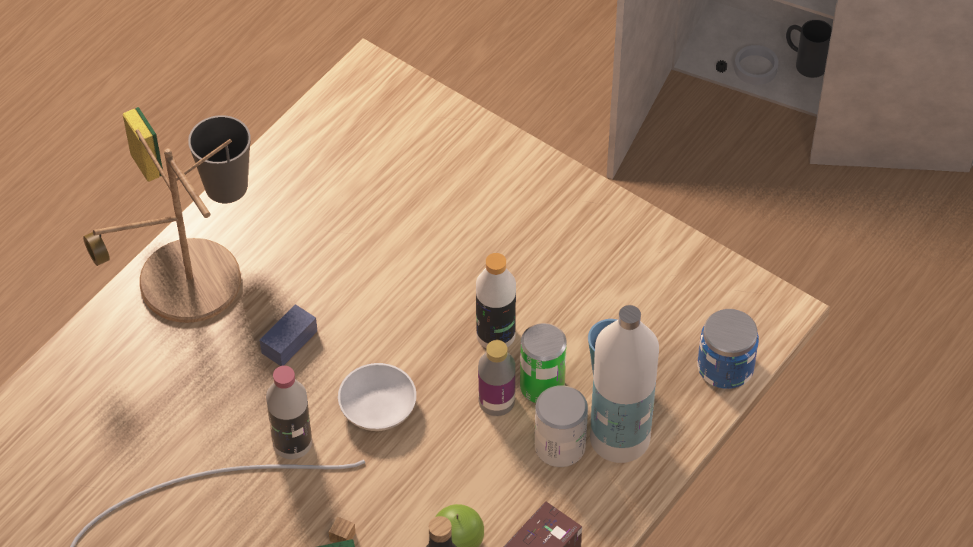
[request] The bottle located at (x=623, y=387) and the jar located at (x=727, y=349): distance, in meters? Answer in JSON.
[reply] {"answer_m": 0.23}
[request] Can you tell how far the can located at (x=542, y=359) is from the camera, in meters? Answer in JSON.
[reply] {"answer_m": 3.41}
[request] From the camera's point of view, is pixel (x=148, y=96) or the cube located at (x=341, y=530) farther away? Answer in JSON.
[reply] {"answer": "pixel (x=148, y=96)"}
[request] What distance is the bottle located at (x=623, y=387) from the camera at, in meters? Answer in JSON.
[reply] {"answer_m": 3.29}
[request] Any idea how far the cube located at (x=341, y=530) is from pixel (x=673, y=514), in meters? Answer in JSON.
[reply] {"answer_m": 1.26}
